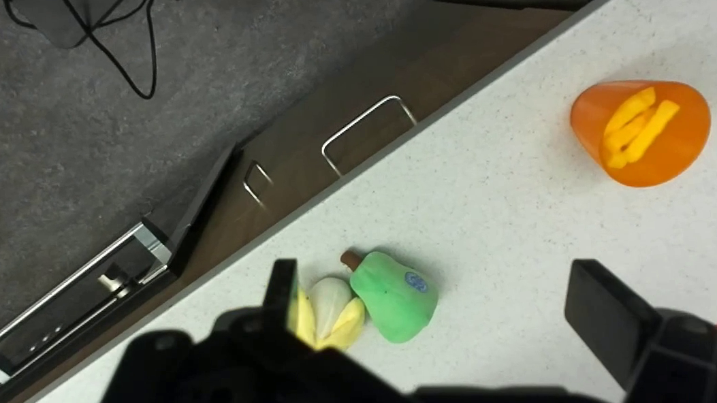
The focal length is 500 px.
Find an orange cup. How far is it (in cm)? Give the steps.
Position in the image: (676, 148)
Opposite edges: (640, 80), (640, 187)
Apparent span = 187 - 80 = 107 px
Physical span: about 7.9 cm
Distance = focal length * physical span / apparent span = 500 * 7.9 / 107 = 36.9 cm
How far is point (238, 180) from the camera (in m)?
0.93
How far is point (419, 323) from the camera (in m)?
0.45
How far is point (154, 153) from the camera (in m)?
1.39
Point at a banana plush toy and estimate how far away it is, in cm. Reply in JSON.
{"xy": [329, 303], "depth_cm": 46.5}
